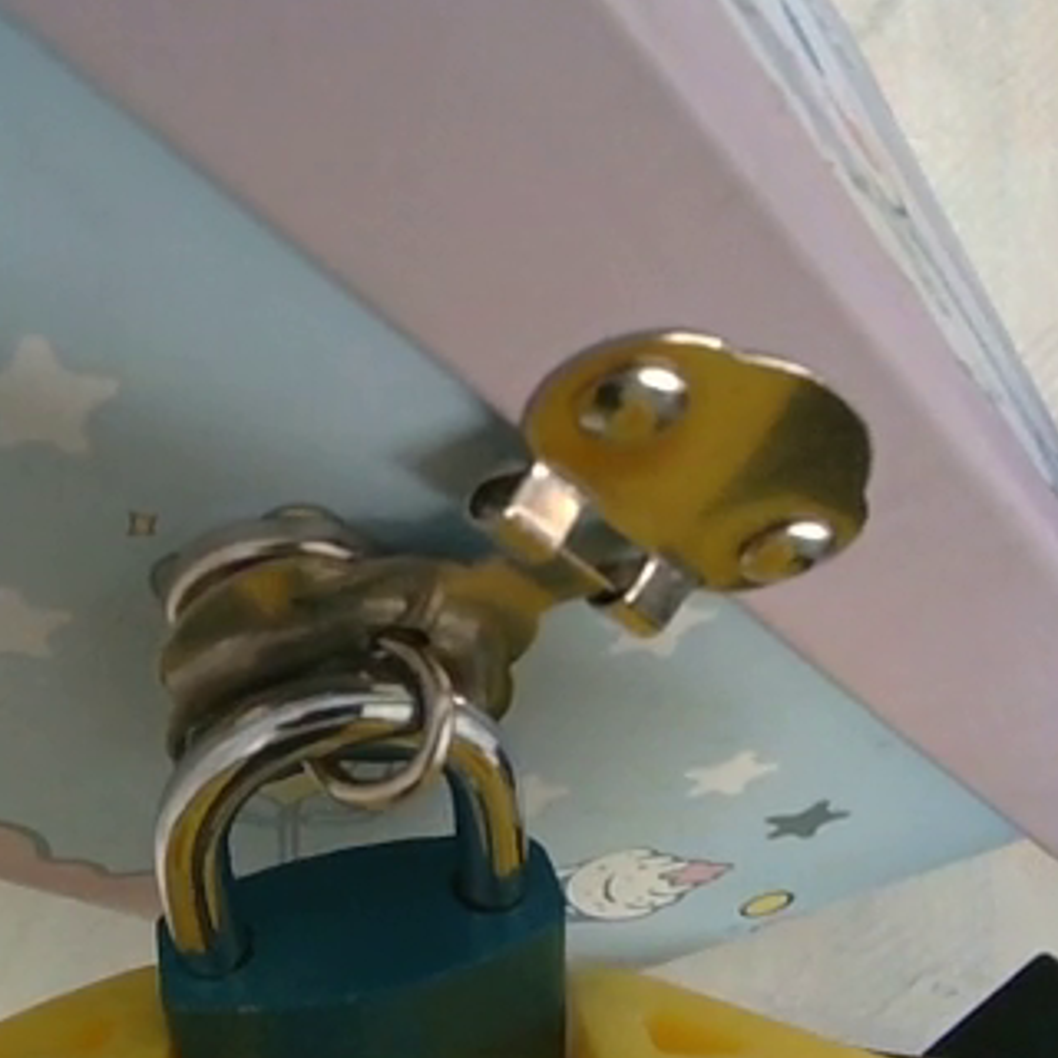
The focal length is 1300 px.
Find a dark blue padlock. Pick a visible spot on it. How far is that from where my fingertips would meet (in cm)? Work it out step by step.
Where the fingertips would meet: pixel (385, 1041), depth ≈ 9.3 cm
Dark blue padlock: pixel (368, 1000), depth ≈ 7.5 cm
Forward = object depth − fingertip depth = 7.5 − 9.3 = -1.8 cm
Right of the fingertips ≈ -0.1 cm
Down from the fingertips ≈ -0.9 cm
Straight-line distance = √(forward² + right² + down²) = √((-1.8)² + (-0.1)² + (-0.9)²) = 2.0 cm
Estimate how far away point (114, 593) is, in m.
0.080
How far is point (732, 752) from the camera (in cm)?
11.2
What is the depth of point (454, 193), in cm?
5.8
